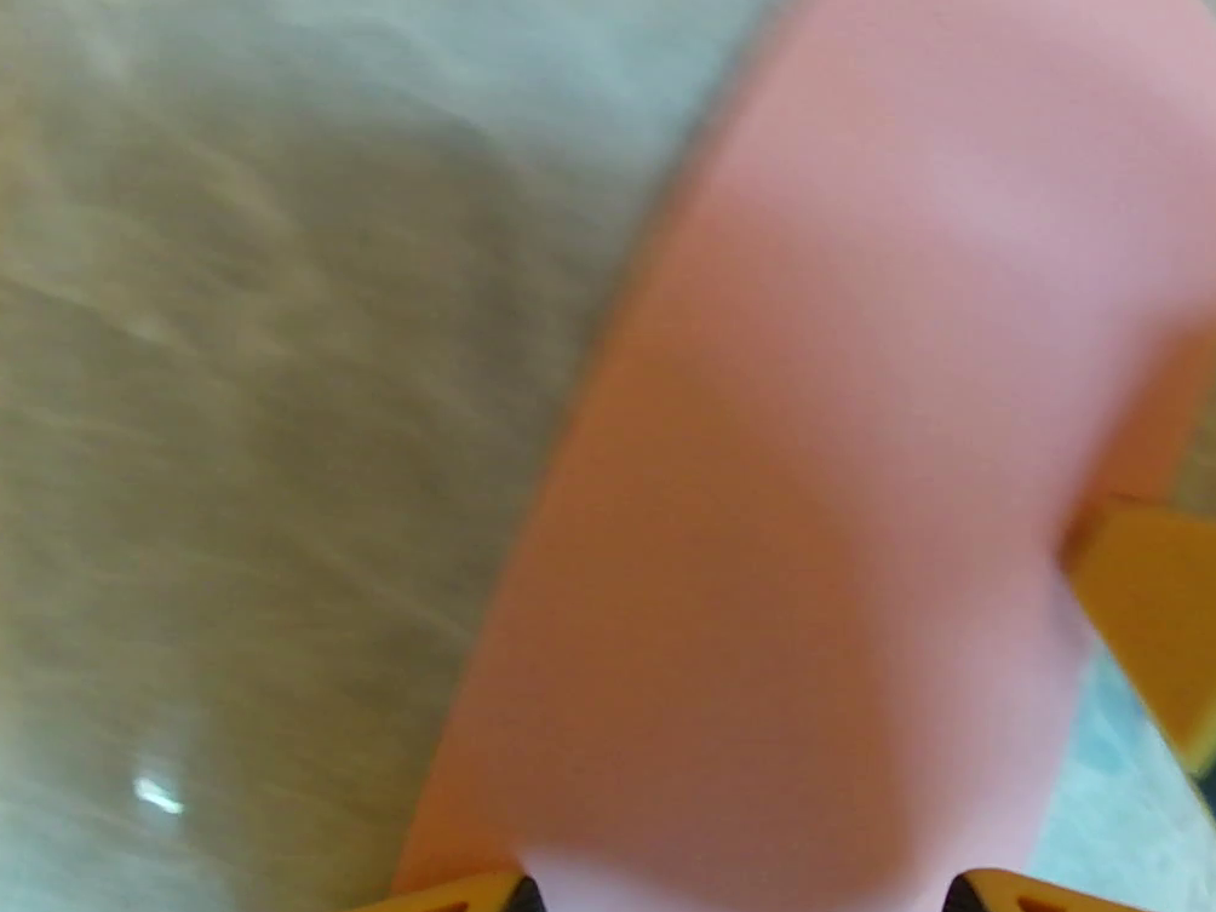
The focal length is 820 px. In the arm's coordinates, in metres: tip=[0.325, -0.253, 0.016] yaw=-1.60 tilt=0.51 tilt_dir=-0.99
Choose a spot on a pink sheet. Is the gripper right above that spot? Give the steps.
Pink sheet: at (772, 682)
Spot straight below the gripper: (652, 842)
Error right in the image ≈ 0.016 m
Error up in the image ≈ 0.020 m
Image right, in the arm's axes = (cos(yaw), sin(yaw)) = (cos(-1.60), sin(-1.60)) = (-0.029, -1.000)
Image up, in the arm's axes = (-sin(yaw), cos(yaw)) = (1.000, -0.029)
Move = error right × image right + error up × image up = 0.016 × (-0.029, -1.000) + 0.020 × (1.000, -0.029) = (0.020, -0.017) m
Target = tip + move = (0.325, -0.253) + (0.020, -0.017) = (0.345, -0.270) m
Length of the move = √(0.020² + (-0.017)²) = 0.026 m
Lined up (within 0.02 m)? 0.026 ≥ 0.02, so no
